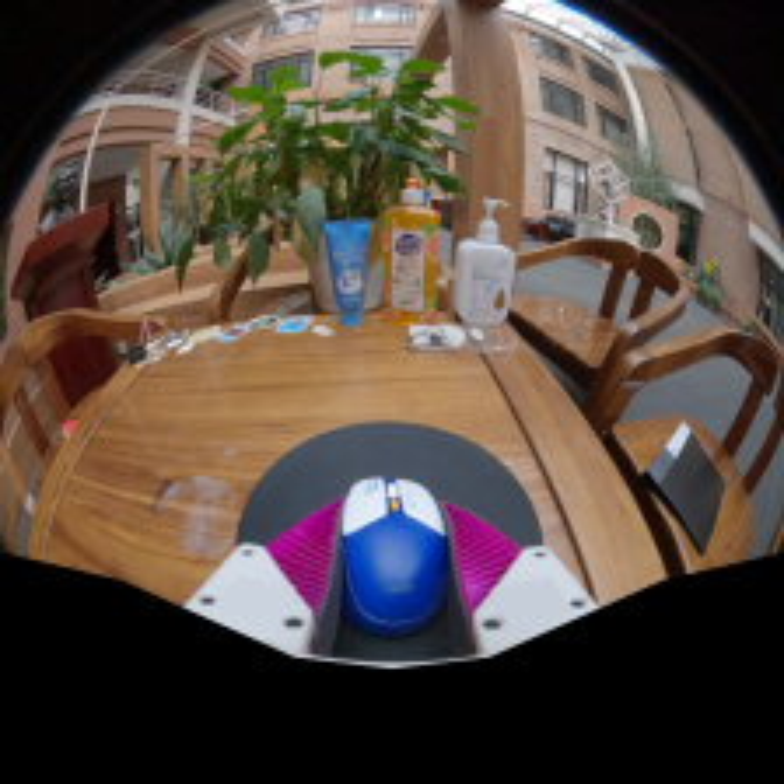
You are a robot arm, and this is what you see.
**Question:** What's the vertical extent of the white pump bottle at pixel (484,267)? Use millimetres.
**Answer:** Roughly 140 mm

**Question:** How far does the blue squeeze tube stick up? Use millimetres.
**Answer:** Roughly 149 mm

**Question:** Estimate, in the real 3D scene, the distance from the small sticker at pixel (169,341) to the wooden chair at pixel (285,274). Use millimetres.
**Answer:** Roughly 1155 mm

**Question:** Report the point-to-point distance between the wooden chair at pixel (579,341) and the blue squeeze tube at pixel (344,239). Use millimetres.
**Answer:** Roughly 762 mm

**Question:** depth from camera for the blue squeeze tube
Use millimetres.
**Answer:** Roughly 385 mm

